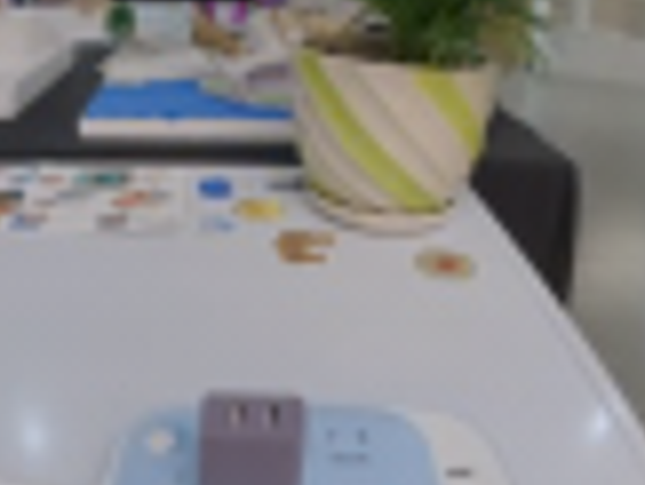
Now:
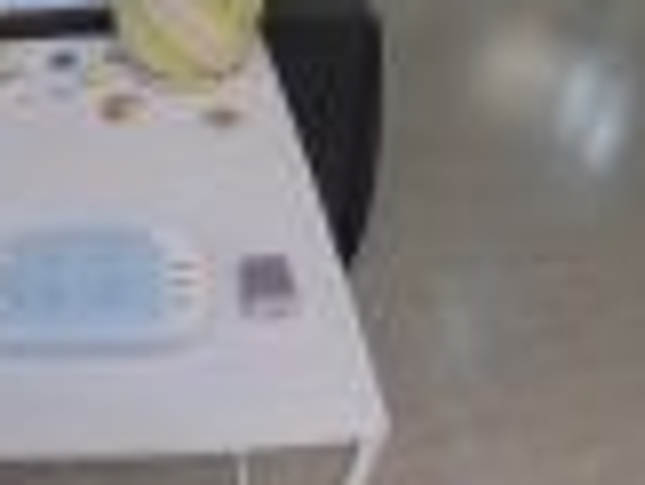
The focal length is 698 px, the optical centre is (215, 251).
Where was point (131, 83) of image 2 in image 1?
[312, 217]
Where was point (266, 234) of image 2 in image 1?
[555, 419]
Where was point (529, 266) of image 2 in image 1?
out of view
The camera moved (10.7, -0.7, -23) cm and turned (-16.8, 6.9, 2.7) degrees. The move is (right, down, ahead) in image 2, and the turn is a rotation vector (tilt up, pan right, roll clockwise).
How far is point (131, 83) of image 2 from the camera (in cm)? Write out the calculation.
Same point in image 1: (312, 217)
Lens distortion: small
Corrected for the turn = (312, 217) rotated by (16.8, -6.9, -2.7) degrees = (223, 1)
Shift in x = 223 - 131 = 92 px
Pixels from centre = 223 - 215 = 8 px
Depth = (focal length * move right - pixels from centre * move ahead) / shift = (698 * 10.7 - 8 * (-23)) / 92 = (7468.6 - (-184)) / 92 = 7652.6 / 92 = 83.2 cm
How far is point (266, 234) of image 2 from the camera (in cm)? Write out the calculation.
Same point in image 1: (555, 419)
Lens distortion: too large to triangulate
Depth: about 62.2 cm
